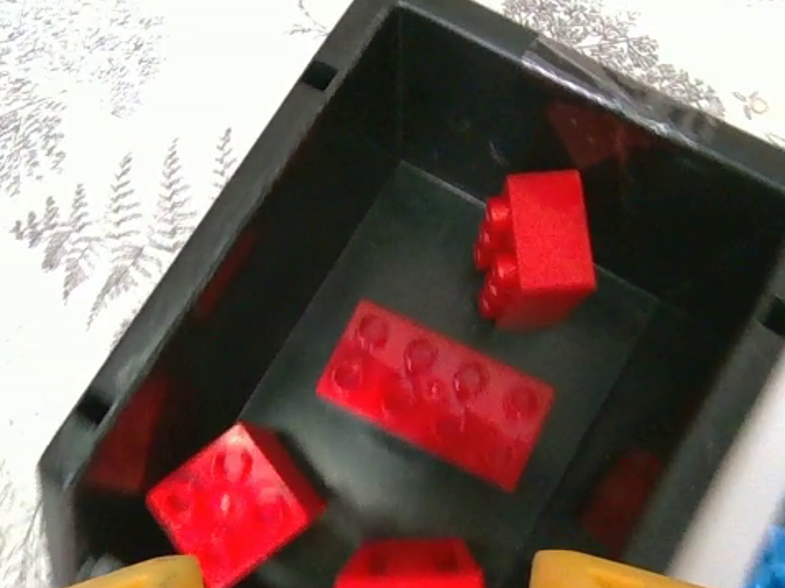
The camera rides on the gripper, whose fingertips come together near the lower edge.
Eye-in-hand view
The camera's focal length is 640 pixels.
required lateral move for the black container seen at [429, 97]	right
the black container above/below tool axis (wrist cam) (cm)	up: 5.8
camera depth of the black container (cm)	17.6
